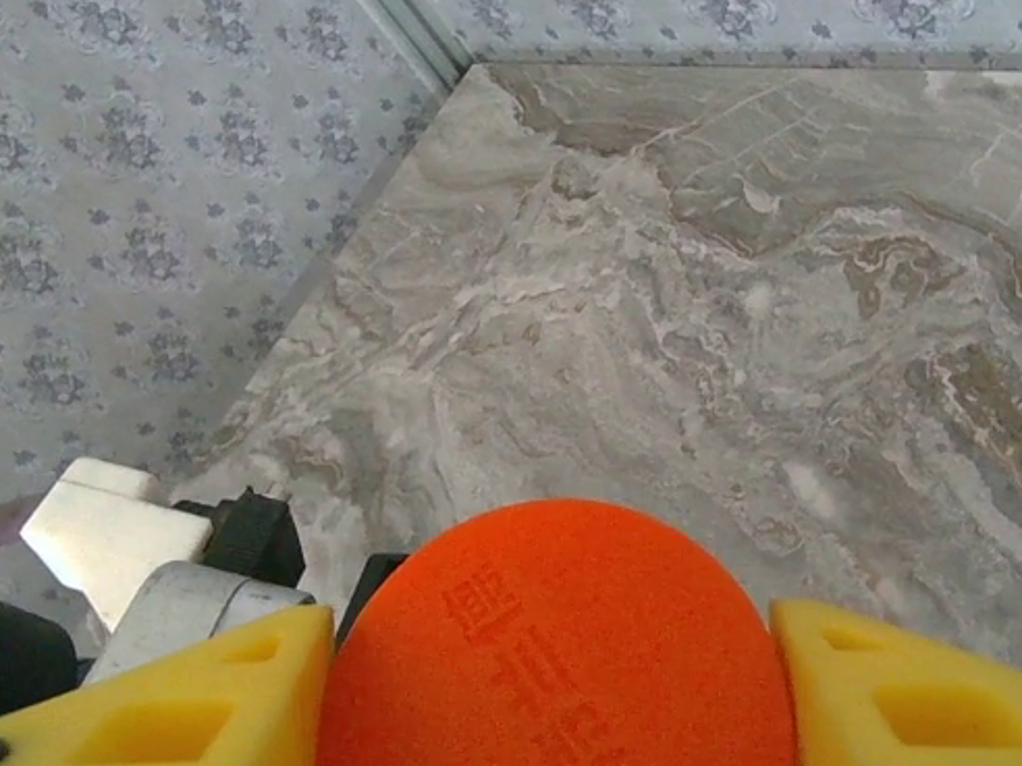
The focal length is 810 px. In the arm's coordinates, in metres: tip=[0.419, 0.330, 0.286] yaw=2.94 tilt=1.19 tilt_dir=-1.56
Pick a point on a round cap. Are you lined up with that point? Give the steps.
Round cap: at (559, 663)
Spot straight below the gripper: (550, 648)
Error right in the image ≈ 0.007 m
Error up in the image ≈ -0.006 m
Image right, in the arm's axes = (cos(yaw), sin(yaw)) = (cos(2.94), sin(2.94)) = (-0.980, 0.200)
Image up, in the arm's axes = (-sin(yaw), cos(yaw)) = (-0.200, -0.980)
Move = error right * image right + error up * image up = 0.007 * (-0.980, 0.200) + (-0.006) * (-0.200, -0.980) = (-0.006, 0.007) m
New position = tip + move = (0.419, 0.330) + (-0.006, 0.007) = (0.413, 0.337) m
Length of the move = sqrt((-0.006)^2 + 0.007^2) = 0.009 m
Lined up (within 0.02 m)? 0.009 < 0.02, so yes
